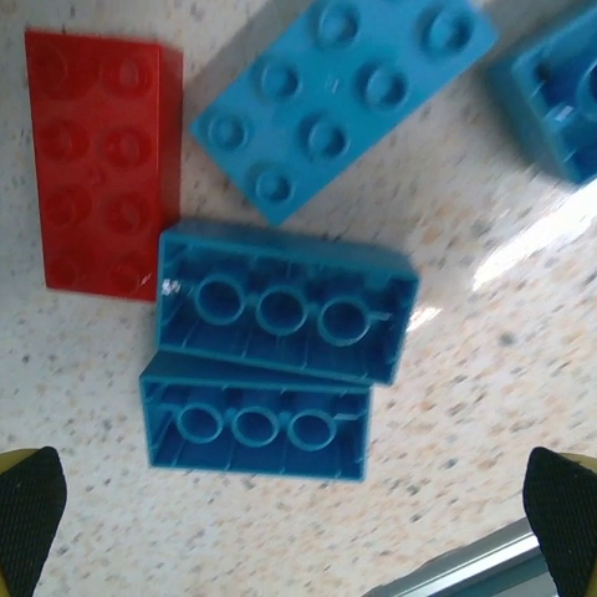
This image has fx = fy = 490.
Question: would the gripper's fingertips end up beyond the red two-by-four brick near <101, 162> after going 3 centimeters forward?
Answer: No

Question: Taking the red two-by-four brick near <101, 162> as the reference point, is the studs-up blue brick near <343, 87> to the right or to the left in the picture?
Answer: Right

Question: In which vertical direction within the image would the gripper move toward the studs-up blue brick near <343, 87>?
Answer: Up

